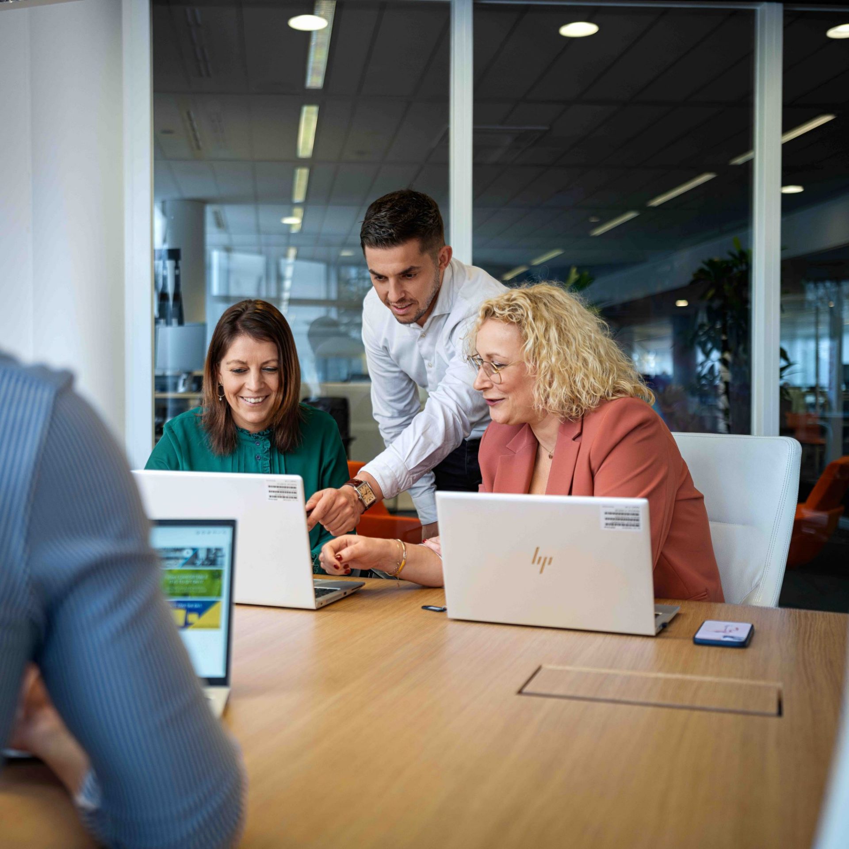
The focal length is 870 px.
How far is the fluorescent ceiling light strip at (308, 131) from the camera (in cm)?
411.3
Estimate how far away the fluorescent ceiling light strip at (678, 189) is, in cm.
420.3
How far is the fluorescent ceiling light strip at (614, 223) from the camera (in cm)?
418.0
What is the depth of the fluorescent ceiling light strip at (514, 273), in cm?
416.0
